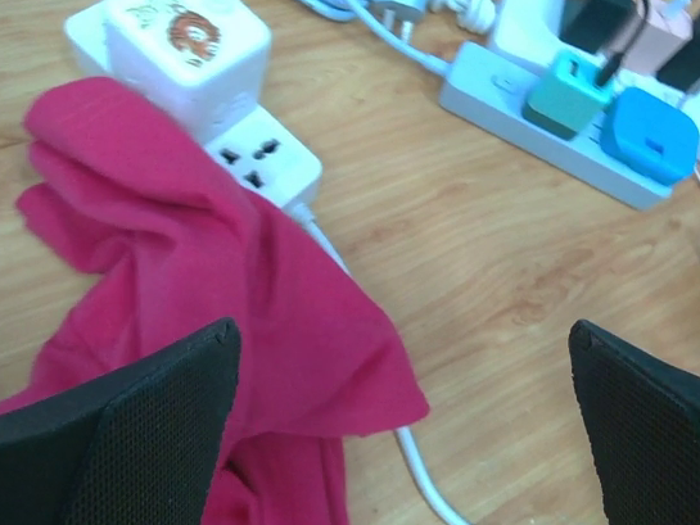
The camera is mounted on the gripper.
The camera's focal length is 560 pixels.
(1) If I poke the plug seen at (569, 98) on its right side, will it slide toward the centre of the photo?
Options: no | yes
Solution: yes
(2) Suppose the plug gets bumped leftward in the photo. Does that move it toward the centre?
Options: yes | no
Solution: yes
